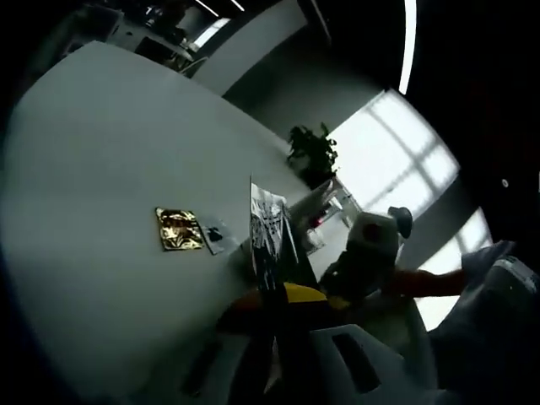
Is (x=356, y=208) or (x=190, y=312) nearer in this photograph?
(x=190, y=312)

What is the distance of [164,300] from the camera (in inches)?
5.39

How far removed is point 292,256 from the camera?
0.454 ft

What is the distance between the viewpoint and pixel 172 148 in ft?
1.006

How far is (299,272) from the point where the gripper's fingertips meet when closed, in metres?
0.027

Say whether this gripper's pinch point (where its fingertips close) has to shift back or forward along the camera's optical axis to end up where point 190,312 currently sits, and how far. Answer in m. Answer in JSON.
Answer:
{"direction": "forward", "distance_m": 0.026}

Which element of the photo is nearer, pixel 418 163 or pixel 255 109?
pixel 418 163

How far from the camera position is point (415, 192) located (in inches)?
75.32

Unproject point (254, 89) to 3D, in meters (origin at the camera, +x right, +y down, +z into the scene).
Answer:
(-0.370, -2.137, 2.904)

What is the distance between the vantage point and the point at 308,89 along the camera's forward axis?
99.55 inches

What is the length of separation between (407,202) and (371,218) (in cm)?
248.6

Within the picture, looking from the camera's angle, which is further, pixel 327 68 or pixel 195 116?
pixel 327 68

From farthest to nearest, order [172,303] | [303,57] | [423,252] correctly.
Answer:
[303,57]
[423,252]
[172,303]

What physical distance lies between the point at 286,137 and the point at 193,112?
240.2 cm

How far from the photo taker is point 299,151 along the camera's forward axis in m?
1.076

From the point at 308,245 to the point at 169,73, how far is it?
92.1cm

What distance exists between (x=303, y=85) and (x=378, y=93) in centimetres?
127.1

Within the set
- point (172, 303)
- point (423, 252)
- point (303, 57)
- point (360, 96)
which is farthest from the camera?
point (303, 57)

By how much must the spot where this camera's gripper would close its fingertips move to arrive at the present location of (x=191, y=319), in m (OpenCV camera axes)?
(-0.085, 0.073, 0.020)

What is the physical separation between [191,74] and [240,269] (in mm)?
2837

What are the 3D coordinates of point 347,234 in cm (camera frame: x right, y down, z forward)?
(52.1, 22.6, 118.3)

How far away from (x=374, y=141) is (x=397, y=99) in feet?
2.925

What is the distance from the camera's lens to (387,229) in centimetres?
18.4

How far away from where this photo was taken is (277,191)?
1.989 ft

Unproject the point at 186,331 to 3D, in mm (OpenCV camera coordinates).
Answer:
(-89, 131, 130)

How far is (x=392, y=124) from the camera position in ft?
6.629

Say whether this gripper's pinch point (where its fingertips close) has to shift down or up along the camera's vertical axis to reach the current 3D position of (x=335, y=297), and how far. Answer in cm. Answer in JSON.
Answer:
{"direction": "down", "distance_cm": 4.6}
